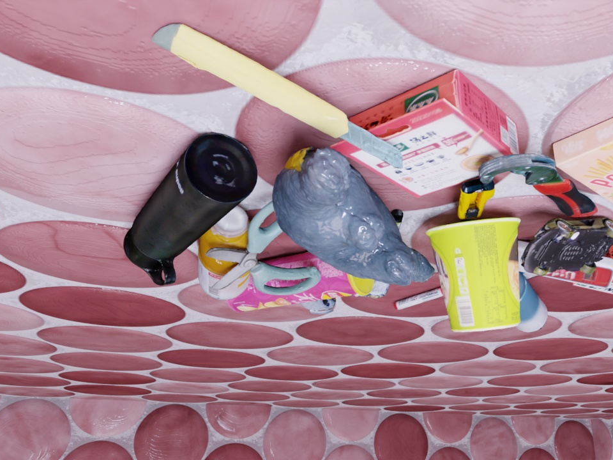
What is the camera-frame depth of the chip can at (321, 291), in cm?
81.1
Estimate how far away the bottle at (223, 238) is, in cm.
71.8
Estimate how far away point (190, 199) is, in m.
0.578
